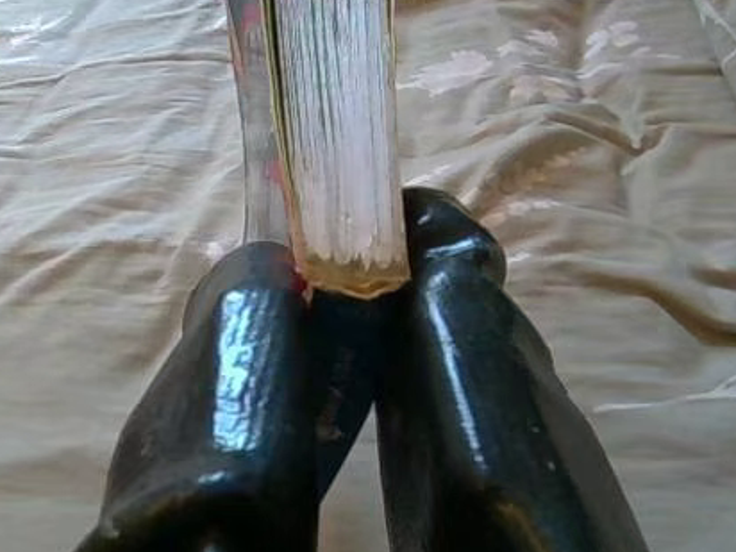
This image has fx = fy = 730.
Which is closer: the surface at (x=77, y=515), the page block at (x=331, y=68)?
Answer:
page block at (x=331, y=68)
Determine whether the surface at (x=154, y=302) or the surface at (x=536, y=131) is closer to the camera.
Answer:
surface at (x=154, y=302)
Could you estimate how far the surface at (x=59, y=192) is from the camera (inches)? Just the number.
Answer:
18.9
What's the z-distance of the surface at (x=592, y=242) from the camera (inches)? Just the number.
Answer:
16.3
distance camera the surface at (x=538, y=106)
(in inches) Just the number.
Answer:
20.1
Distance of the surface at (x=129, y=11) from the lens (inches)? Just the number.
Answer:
26.1
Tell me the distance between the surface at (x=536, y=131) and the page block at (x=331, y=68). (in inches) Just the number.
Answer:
16.8
